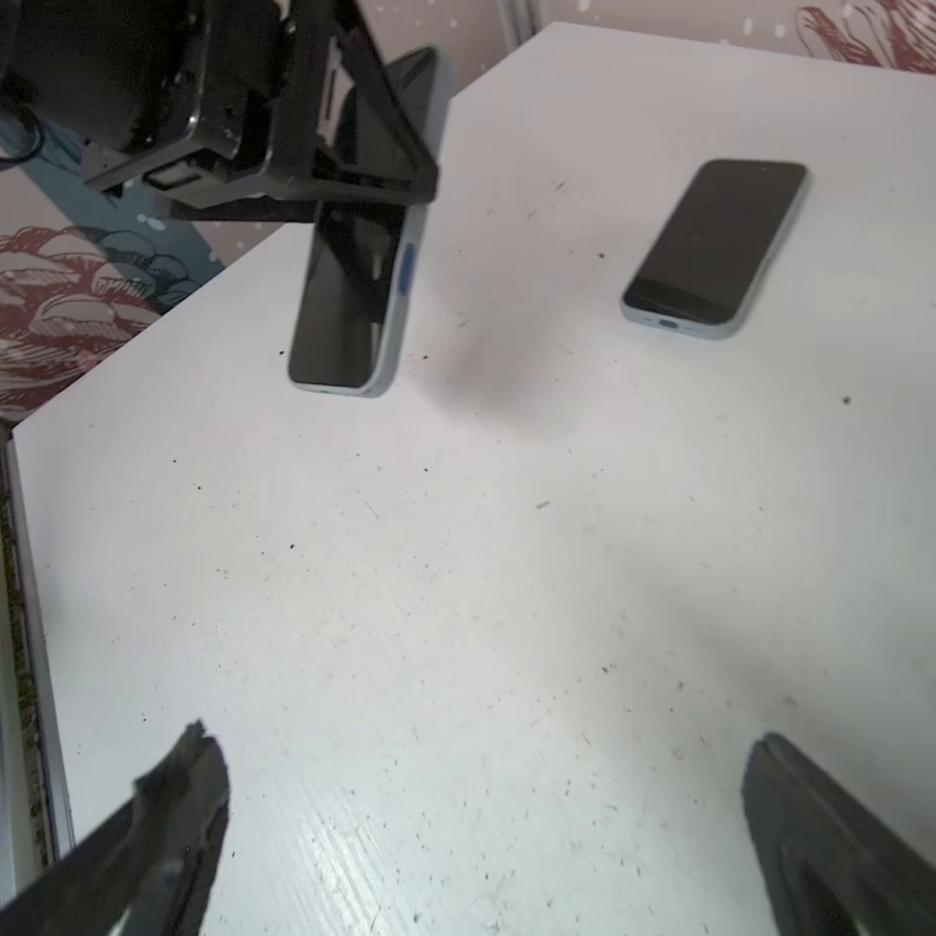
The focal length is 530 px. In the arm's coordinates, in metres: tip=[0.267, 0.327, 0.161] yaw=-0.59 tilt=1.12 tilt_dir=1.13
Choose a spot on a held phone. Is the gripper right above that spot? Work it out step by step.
Held phone: at (345, 317)
Spot straight below the gripper: (589, 821)
Error right in the image: about -0.074 m
Error up in the image: about 0.173 m
Image right, in the arm's axes = (cos(yaw), sin(yaw)) = (cos(-0.59), sin(-0.59)) = (0.831, -0.556)
Image up, in the arm's axes = (-sin(yaw), cos(yaw)) = (0.556, 0.831)
Move = error right * image right + error up * image up = -0.074 * (0.831, -0.556) + 0.173 * (0.556, 0.831) = (0.035, 0.185) m
New position = tip + move = (0.267, 0.327) + (0.035, 0.185) = (0.302, 0.512) m
Length of the move = sqrt(0.035^2 + 0.185^2) = 0.188 m
Lined up (within 0.02 m)? 0.188 >= 0.02, so no
